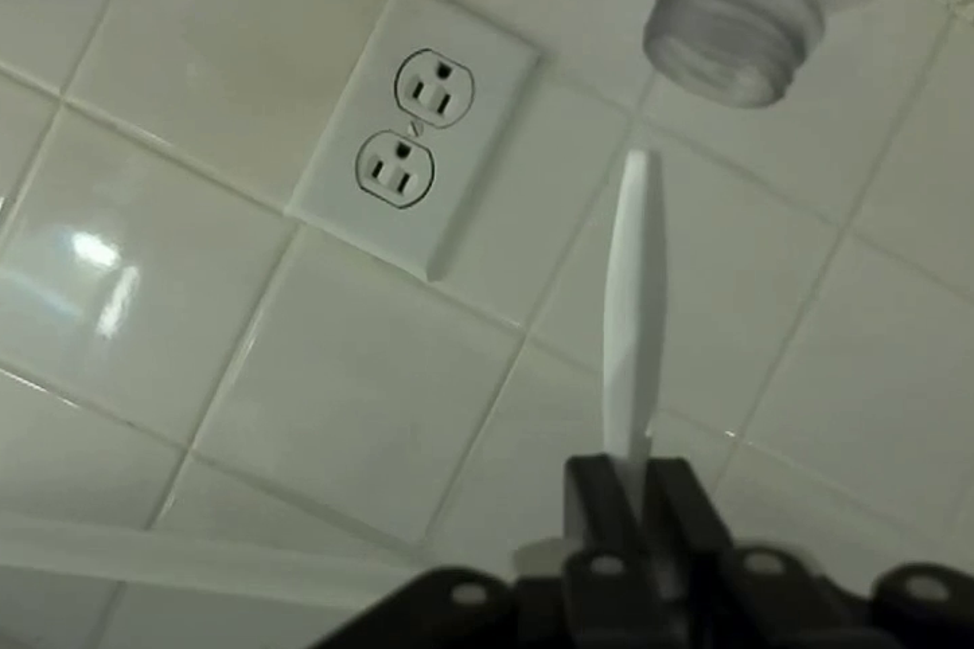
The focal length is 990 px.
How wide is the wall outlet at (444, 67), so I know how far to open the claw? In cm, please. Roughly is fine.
Something like 7 cm.
